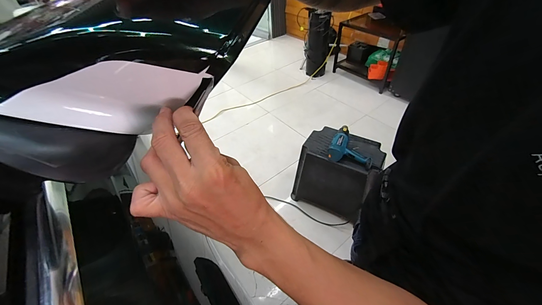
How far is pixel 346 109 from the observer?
2.08 m

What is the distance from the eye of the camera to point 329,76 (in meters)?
2.46

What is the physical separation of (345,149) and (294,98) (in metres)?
1.28

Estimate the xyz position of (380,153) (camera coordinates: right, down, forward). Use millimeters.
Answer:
(526, 7, 1145)

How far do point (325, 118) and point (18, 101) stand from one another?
2.01 m

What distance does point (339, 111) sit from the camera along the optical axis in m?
2.08

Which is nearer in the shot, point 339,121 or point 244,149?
point 244,149

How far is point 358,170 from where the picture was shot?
3.641ft

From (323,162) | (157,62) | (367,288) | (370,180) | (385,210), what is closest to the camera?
(157,62)

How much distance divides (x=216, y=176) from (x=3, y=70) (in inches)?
6.20

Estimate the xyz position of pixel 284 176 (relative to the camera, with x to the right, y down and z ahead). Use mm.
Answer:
(88, 160, 1588)

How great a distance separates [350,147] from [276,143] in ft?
2.57

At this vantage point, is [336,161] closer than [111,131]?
No

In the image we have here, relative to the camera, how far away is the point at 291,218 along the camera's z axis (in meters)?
1.41

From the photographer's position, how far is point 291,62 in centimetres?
277.4

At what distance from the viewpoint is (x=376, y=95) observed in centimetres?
217.3

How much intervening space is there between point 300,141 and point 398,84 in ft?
3.45

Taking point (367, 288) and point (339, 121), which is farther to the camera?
point (339, 121)

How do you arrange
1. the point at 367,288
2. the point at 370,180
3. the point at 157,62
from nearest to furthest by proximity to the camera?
1. the point at 157,62
2. the point at 367,288
3. the point at 370,180

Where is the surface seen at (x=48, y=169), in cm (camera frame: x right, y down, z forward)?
(-15.3, 1.2, 16.3)

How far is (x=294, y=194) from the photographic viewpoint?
4.771 ft

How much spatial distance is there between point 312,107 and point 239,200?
2069 millimetres

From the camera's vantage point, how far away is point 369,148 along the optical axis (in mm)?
1183
